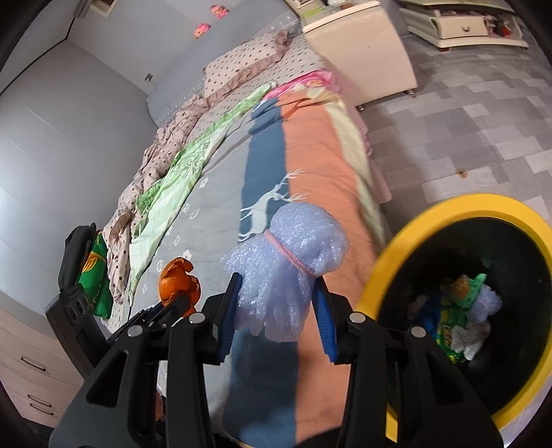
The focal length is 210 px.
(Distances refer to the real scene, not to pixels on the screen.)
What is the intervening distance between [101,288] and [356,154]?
5.197 ft

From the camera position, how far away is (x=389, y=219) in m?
0.744

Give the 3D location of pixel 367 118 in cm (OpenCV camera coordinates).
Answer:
(52.0, -60.5, 103.1)

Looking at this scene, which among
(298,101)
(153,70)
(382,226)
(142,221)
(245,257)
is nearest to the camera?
(245,257)

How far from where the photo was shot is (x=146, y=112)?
6.716 feet

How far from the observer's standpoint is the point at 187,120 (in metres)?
1.524

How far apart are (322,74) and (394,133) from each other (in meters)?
0.520

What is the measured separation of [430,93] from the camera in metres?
0.806

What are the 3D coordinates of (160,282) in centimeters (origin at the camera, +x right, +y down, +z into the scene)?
(-12.5, 6.3, 19.7)

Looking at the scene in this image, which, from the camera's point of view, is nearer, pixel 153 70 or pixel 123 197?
pixel 123 197

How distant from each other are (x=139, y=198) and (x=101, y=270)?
57.8 cm

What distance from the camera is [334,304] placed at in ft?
0.280

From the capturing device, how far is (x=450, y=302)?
0.828ft

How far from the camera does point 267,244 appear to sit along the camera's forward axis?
0.118m

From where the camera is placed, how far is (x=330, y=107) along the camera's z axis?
0.422 meters

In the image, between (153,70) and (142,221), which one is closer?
(142,221)

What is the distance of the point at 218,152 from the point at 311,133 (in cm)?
44.5
